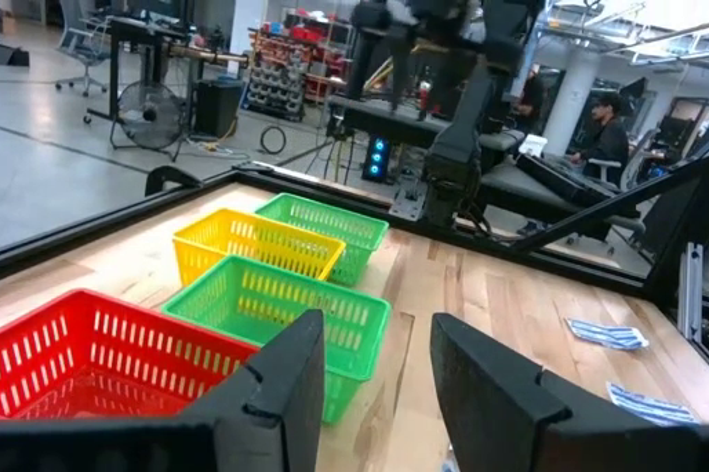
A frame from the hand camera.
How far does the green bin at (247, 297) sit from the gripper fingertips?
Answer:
The gap from the gripper tips to the green bin at (247, 297) is around 33.0 centimetres.
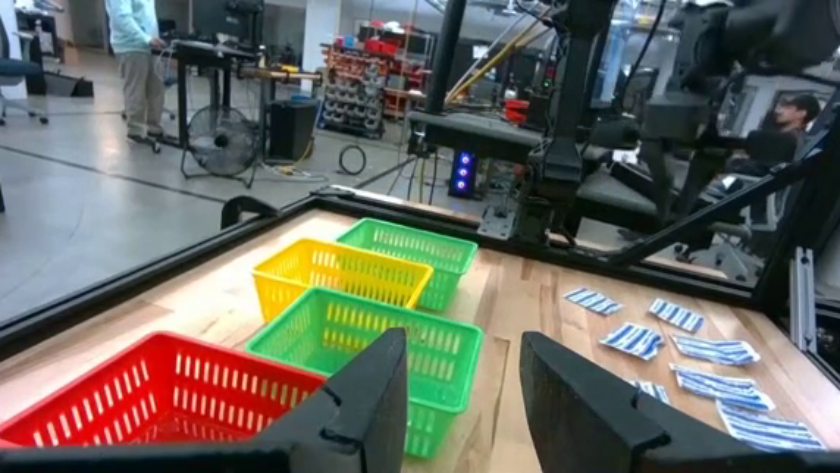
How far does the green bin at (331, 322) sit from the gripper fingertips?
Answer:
The gap from the gripper tips to the green bin at (331, 322) is around 33.5 centimetres.
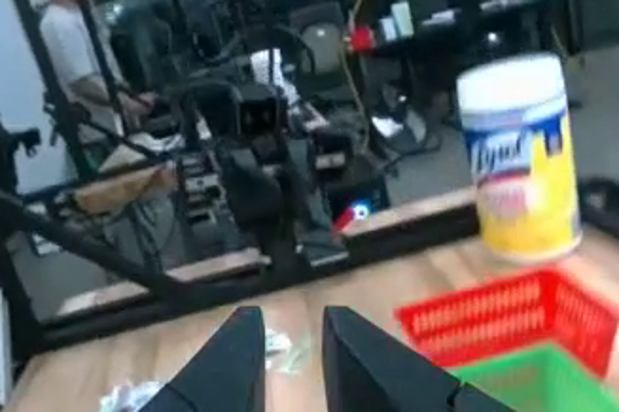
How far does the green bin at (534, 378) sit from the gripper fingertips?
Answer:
The gap from the gripper tips to the green bin at (534, 378) is around 40.8 centimetres.
